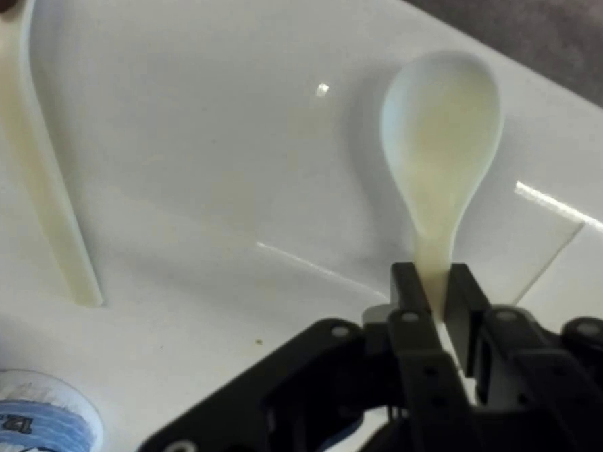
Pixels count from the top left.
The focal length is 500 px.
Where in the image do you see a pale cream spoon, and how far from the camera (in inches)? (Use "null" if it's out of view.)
442,129, 6 inches
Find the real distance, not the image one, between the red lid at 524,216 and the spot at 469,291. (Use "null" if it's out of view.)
null
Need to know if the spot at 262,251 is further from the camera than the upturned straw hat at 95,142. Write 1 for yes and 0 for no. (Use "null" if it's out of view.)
null
